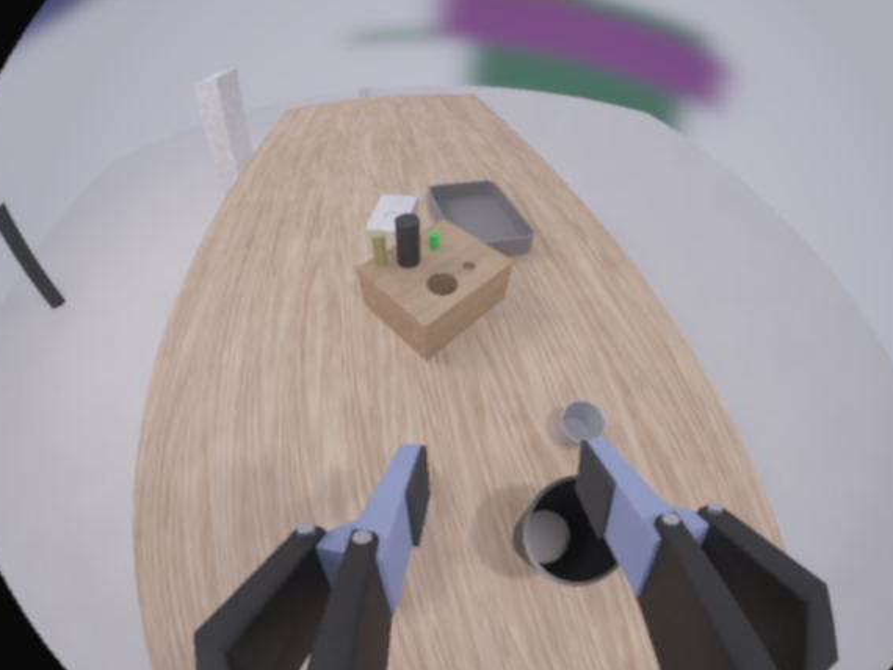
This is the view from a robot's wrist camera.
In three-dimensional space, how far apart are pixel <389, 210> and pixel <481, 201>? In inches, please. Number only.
6.6
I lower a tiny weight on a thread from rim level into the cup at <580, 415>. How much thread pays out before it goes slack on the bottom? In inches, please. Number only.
1.1
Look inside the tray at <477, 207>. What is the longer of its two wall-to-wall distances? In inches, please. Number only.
6.7
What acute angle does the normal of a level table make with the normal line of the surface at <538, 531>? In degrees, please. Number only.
0
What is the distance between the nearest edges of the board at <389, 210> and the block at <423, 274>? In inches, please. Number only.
2.8
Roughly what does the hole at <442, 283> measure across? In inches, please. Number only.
1.3
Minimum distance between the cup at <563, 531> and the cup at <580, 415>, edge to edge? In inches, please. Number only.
2.2
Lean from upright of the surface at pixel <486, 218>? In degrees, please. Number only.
90
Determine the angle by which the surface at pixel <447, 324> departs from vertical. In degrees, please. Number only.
0
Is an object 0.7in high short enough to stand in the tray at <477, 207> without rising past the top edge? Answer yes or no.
yes
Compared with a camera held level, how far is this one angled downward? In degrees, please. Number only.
54
